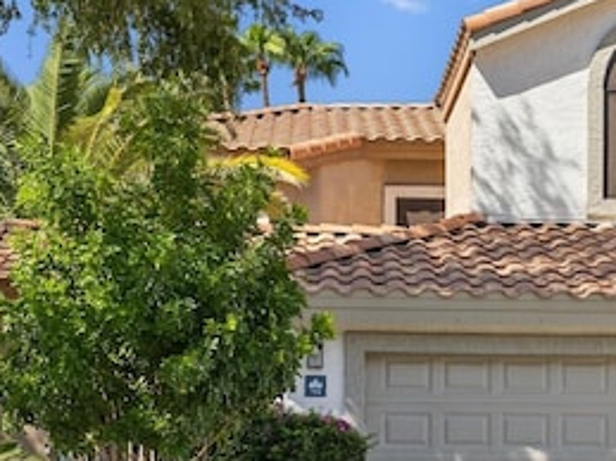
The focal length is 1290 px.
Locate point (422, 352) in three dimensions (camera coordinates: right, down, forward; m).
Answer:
(1.17, 1.26, 13.34)

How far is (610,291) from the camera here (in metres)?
12.9

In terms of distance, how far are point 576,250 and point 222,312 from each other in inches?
259

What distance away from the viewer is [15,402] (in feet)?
28.8

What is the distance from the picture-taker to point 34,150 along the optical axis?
29.5ft

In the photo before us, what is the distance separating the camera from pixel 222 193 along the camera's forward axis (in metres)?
9.02

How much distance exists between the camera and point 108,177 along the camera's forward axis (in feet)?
29.8

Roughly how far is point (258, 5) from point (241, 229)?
11.6ft

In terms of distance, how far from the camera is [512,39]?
607 inches

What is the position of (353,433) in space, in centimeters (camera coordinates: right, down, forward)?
(44, 198, 1256)

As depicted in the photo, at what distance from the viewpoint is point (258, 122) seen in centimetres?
2395

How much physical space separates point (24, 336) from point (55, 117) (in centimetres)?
1216

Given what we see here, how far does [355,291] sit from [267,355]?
14.3 ft

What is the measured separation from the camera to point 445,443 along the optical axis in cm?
1331

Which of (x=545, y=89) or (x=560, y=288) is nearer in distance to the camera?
(x=560, y=288)

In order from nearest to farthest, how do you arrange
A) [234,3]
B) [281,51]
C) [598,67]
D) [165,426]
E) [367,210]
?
[165,426] → [234,3] → [598,67] → [367,210] → [281,51]

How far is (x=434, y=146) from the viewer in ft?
65.5

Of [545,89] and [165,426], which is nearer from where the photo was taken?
[165,426]

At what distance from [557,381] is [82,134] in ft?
29.8

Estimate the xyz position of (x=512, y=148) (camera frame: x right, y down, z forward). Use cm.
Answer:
(236, -94, 1531)

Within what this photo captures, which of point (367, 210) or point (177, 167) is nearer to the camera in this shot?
point (177, 167)

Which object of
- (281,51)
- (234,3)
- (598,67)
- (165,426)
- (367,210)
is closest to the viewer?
(165,426)

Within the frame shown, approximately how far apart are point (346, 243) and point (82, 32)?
12.7 ft
